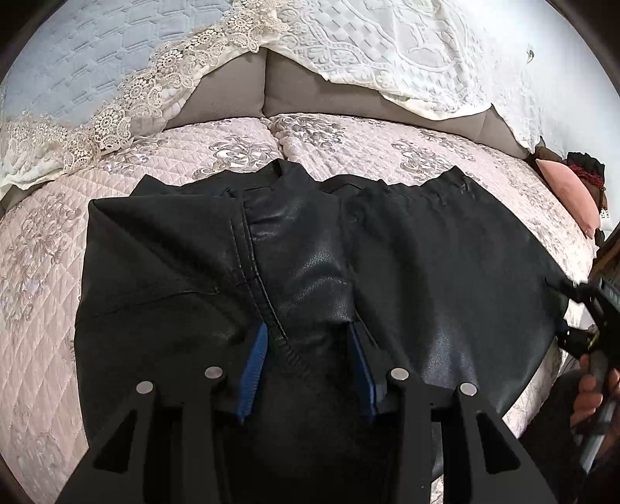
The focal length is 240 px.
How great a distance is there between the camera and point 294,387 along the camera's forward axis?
0.102 m

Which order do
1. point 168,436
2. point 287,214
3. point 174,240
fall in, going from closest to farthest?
point 168,436 → point 174,240 → point 287,214

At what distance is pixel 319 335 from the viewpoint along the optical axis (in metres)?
0.117

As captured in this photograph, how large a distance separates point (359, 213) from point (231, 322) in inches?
4.84

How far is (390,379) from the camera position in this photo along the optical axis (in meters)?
0.072

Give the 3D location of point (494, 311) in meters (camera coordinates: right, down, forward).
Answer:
(0.146, 0.036, 0.141)

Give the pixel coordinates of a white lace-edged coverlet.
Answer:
[388, 50]

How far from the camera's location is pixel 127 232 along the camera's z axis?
0.427 ft

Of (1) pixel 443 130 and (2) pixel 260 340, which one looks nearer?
(2) pixel 260 340

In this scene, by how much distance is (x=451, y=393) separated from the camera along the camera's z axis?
0.065 meters

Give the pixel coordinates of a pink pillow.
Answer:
(570,194)

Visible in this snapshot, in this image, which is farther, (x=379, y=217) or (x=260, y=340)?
(x=379, y=217)

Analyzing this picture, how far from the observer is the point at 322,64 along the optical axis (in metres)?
0.342

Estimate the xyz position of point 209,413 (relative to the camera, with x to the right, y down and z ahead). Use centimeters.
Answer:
(-2.8, 4.2, 5.5)

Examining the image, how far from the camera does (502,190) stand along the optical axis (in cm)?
36.9

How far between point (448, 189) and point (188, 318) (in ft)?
0.894

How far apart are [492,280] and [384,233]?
109 mm

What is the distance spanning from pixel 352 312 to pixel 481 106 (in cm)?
79.9

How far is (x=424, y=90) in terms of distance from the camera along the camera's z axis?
406 mm
